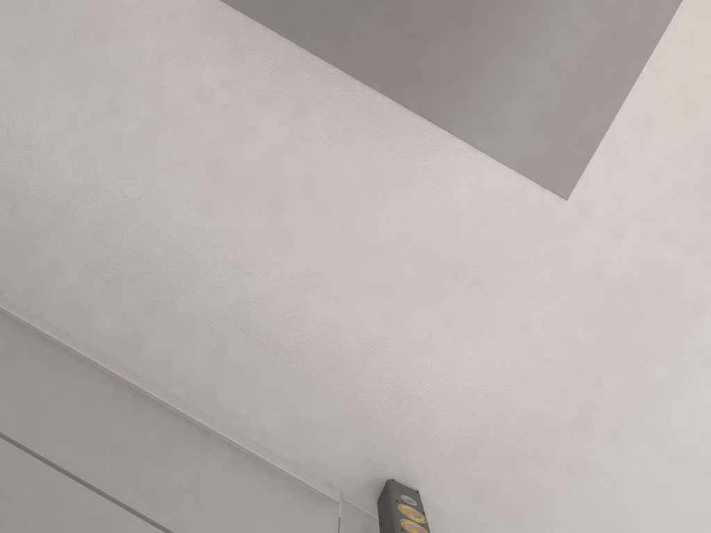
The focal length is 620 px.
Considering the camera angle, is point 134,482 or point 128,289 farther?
point 128,289

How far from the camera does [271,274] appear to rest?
264 centimetres

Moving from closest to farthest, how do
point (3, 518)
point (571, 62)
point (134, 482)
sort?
point (3, 518)
point (134, 482)
point (571, 62)

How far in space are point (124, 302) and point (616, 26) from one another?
2.42m

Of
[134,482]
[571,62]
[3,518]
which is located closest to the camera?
[3,518]

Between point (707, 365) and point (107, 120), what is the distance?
278 centimetres

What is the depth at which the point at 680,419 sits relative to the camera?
8.67ft

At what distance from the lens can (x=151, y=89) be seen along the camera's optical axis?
2.64 metres

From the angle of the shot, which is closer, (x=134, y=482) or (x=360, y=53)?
(x=134, y=482)

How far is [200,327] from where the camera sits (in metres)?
2.64

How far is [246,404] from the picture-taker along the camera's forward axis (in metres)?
2.64

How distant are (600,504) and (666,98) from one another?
1.76m

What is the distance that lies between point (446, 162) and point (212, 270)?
1.11 meters

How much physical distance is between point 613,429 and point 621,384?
200 mm

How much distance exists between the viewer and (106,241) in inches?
104

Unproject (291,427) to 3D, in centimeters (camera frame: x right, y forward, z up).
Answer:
(-28, 264, -69)

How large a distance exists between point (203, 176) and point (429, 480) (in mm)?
1626

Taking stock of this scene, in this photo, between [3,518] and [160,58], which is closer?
[3,518]

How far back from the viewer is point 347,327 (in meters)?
2.64

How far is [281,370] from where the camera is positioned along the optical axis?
264cm

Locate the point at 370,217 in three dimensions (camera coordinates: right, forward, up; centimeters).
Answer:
(6, 264, 21)

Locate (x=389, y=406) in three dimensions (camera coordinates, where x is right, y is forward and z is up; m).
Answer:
(0.14, 2.64, -0.60)

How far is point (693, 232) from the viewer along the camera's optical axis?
2642mm
